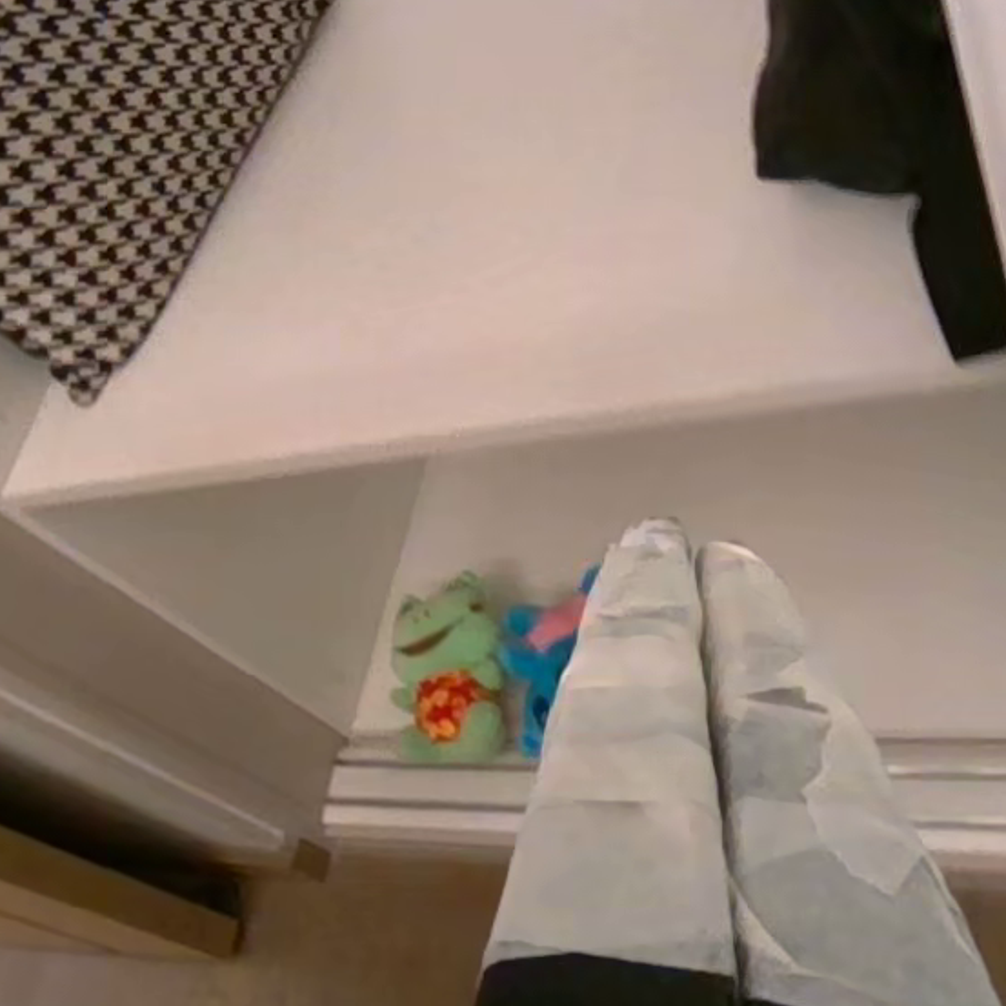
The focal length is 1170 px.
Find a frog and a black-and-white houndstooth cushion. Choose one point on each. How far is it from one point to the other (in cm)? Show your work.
Frog: at (448, 633), depth ~ 113.7 cm
Black-and-white houndstooth cushion: at (42, 173), depth ~ 78.8 cm
Difference across the image ~ 39.2 cm
Depth difference = 113.7 - 78.8 = 34.9 cm
Total distance = sqrt(difference across the image**2 + depth difference**2) = sqrt(39.2**2 + 34.9**2) = 52.5 cm
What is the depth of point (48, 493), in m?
0.867
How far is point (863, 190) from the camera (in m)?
0.606
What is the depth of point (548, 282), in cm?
72.9
